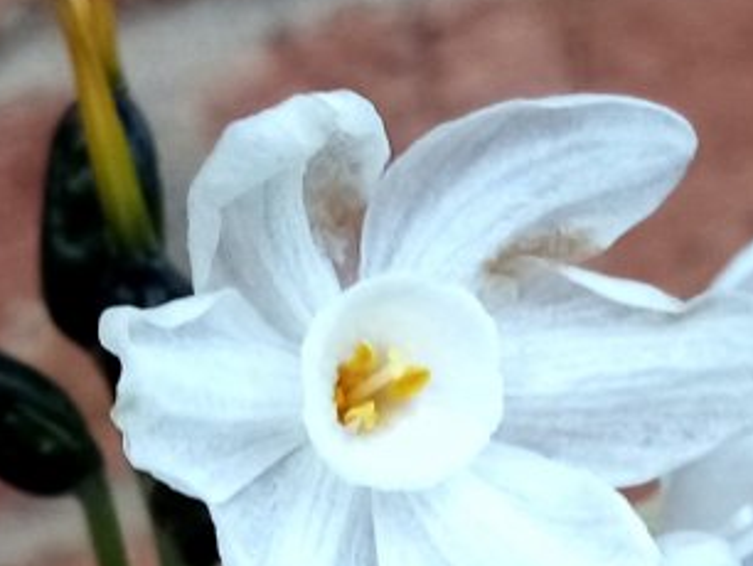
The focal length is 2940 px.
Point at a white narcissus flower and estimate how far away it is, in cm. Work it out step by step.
Position in the image: (431, 380)
Opposite edges: (215, 518), (692, 148)
Span in pixels = sqrt((692 - 215)^2 + (518 - 148)^2) = 604 px
Actual span: about 3.4 cm
Depth = focal length * actual span / span in pixels = 2940 * 3.4 / 604 = 16.5 cm
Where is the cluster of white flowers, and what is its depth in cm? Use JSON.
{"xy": [340, 540], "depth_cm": 16.6}
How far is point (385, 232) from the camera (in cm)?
16.8
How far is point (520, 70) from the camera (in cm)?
26.0
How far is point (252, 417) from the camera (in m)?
0.16
